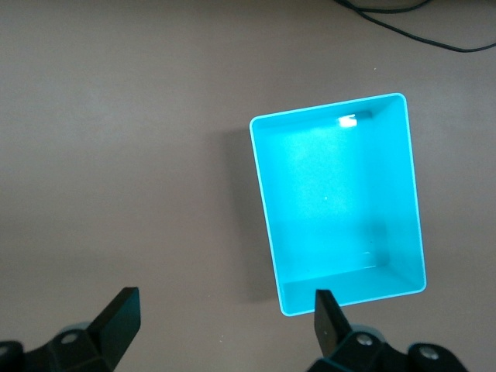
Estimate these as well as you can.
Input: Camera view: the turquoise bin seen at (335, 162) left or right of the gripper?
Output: Right
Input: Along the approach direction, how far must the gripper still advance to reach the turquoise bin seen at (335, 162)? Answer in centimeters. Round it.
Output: 40 centimetres
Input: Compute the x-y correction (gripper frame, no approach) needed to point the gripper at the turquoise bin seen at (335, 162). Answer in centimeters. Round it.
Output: 17 centimetres to the right, 6 centimetres up
